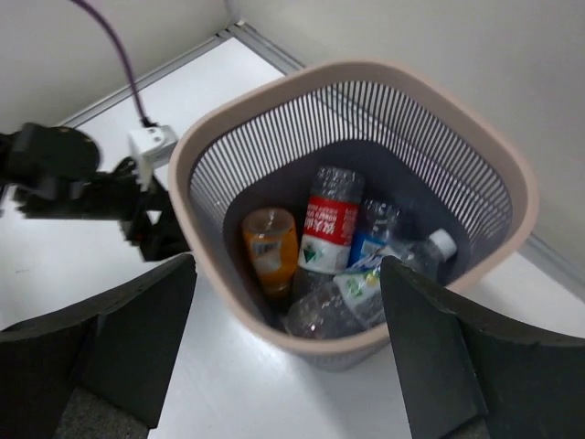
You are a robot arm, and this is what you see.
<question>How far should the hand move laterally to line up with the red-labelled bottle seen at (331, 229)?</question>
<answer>4.1 centimetres right</answer>
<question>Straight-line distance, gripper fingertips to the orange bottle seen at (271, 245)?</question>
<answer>~26.8 centimetres</answer>
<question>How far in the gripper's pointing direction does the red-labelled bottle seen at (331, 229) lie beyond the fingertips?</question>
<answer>~18.1 centimetres</answer>
